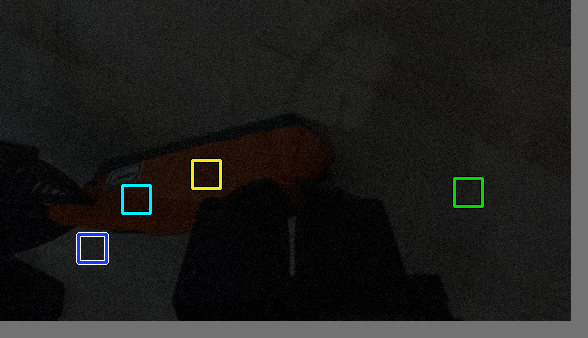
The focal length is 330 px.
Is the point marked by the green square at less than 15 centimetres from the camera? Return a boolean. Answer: false
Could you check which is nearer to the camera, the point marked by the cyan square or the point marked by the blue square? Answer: point marked by the cyan square
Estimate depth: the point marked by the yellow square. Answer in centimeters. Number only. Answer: 25.2
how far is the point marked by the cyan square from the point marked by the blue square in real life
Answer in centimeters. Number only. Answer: 18.9
